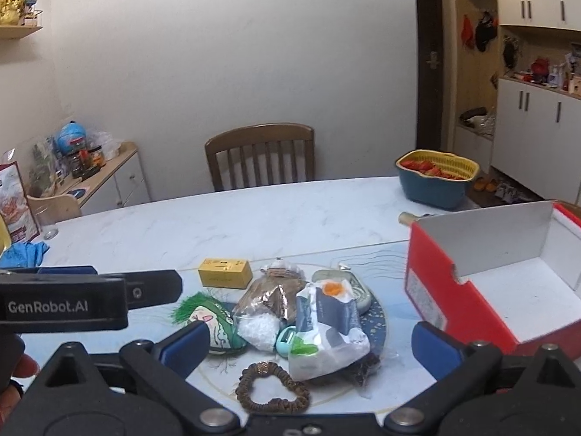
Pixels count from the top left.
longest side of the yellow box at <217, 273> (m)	0.081
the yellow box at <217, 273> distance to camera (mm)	451
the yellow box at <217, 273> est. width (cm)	4.1
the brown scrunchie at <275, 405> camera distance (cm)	29.6
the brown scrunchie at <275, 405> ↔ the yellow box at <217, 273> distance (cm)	22.2
